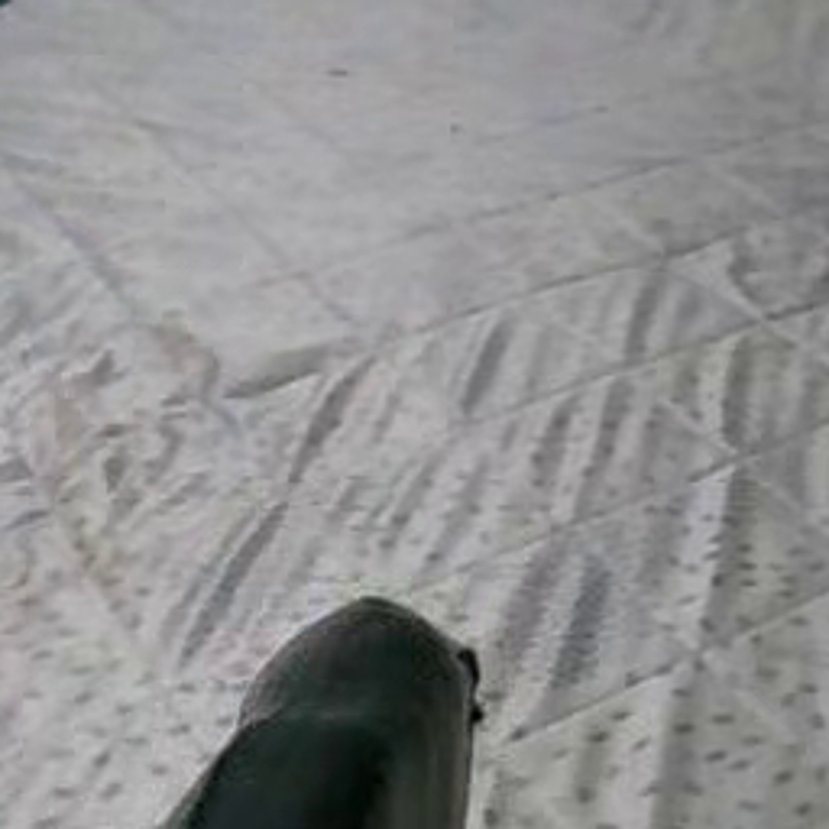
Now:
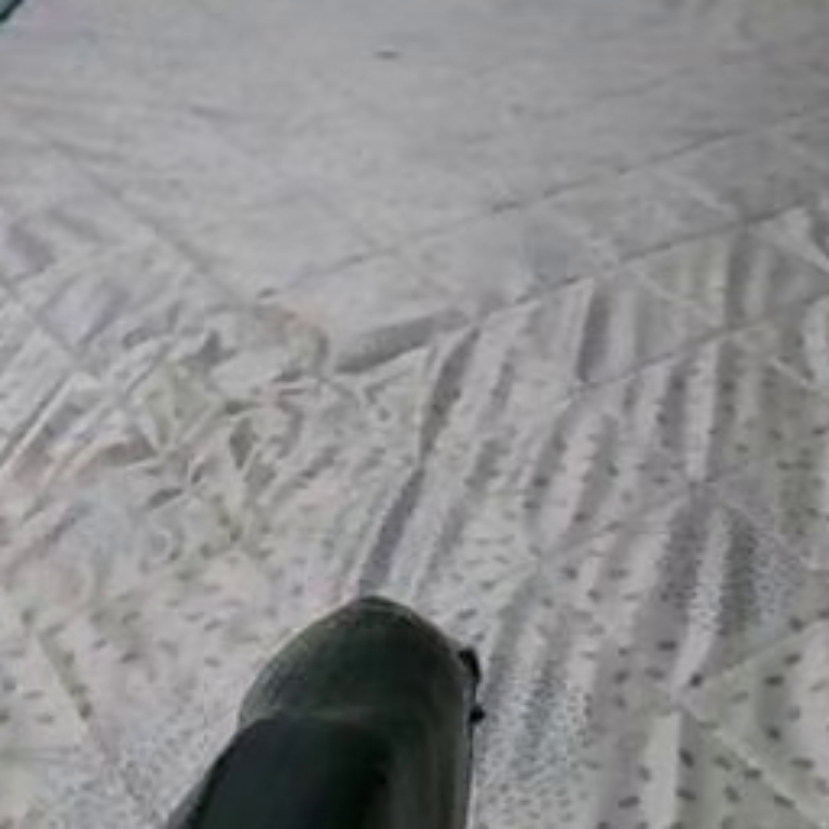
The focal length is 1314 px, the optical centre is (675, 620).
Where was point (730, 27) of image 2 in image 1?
[689, 53]
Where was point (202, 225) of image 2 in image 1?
[123, 241]
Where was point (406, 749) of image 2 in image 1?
on the gripper
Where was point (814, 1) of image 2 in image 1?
[780, 28]
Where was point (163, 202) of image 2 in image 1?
[89, 216]
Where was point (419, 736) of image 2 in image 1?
on the gripper
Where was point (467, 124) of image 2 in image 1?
[406, 146]
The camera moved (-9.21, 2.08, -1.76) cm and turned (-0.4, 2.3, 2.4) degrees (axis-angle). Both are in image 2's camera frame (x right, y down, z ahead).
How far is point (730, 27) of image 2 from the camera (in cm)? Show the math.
In image 1: (689, 53)
Lens distortion: small
Corrected for the turn = (689, 53) rotated by (0.4, -2.3, -2.4) degrees = (612, 43)
Parallax in x = 612 - 730 = -118 px
Pixels from centre = 612 - 675 = -63 px
Depth = (focal length × move right - pixels from centre × move ahead) / parallax = (1314 × (-9.21) - (-63) × (-1.76)) / (-118) = (-12101.94 - 110.88) / (-118) = -12212.82 / (-118) = 103.5 cm
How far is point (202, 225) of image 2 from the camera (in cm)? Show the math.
In image 1: (123, 241)
Lens distortion: small
Corrected for the turn = (123, 241) rotated by (0.4, -2.3, -2.4) degrees = (43, 249)
Parallax in x = 43 - 202 = -159 px
Pixels from centre = 43 - 675 = -632 px
Depth = (focal length × move right - pixels from centre × move ahead) / parallax = (1314 × (-9.21) - (-632) × (-1.76)) / (-159) = (-12101.94 - 1112.32) / (-159) = -13214.26 / (-159) = 83.1 cm
